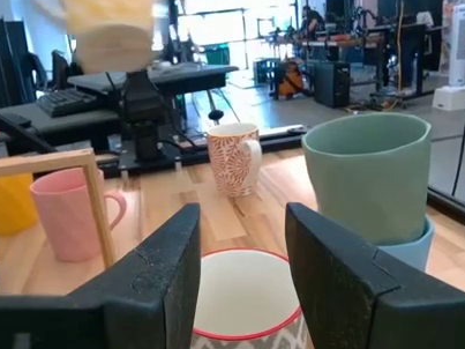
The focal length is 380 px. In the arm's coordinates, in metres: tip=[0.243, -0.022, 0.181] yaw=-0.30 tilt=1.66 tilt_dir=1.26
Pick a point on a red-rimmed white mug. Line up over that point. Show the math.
Red-rimmed white mug: at (249, 318)
Where the gripper would land: below the image
Gap right in the image ≈ 0.000 m
Gap up in the image ≈ 0.070 m
Image right, in the arm's axes = (cos(yaw), sin(yaw)) = (cos(-0.30), sin(-0.30)) = (0.955, -0.296)
Image up, in the arm's axes = (-sin(yaw), cos(yaw)) = (0.296, 0.955)
Move = gap right × image right + gap up × image up = 0.000 × (0.955, -0.296) + 0.070 × (0.296, 0.955) = (0.021, 0.067) m
Goal = tip + move = (0.243, -0.022) + (0.021, 0.067) = (0.264, 0.045) m
Length of the move = √(0.021² + 0.067²) = 0.070 m
Lined up already (within 0.02 m)? 0.070 ≥ 0.02, so no
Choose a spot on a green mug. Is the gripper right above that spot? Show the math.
Green mug: at (374, 192)
Where the gripper would land: below the image
Gap right in the image ≈ 0.093 m
Gap up in the image ≈ 0.137 m
Image right, in the arm's axes = (cos(yaw), sin(yaw)) = (cos(-0.30), sin(-0.30)) = (0.955, -0.296)
Image up, in the arm's axes = (-sin(yaw), cos(yaw)) = (0.296, 0.955)
Move = gap right × image right + gap up × image up = 0.093 × (0.955, -0.296) + 0.137 × (0.296, 0.955) = (0.129, 0.103) m
Goal = tip + move = (0.243, -0.022) + (0.129, 0.103) = (0.372, 0.081) m
Length of the move = √(0.129² + 0.103²) = 0.165 m
Lined up (within 0.02 m)? 0.165 ≥ 0.02, so no
